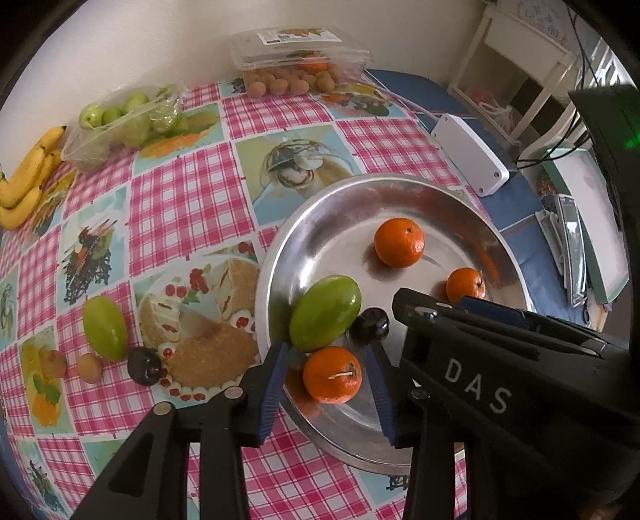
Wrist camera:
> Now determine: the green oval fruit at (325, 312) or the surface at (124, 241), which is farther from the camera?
The surface at (124, 241)
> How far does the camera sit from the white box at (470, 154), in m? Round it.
0.23 metres
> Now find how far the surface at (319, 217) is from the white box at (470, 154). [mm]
221 millimetres
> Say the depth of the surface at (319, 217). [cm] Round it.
18 centimetres
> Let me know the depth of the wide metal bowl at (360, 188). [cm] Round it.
18 centimetres
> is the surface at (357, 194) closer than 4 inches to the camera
No
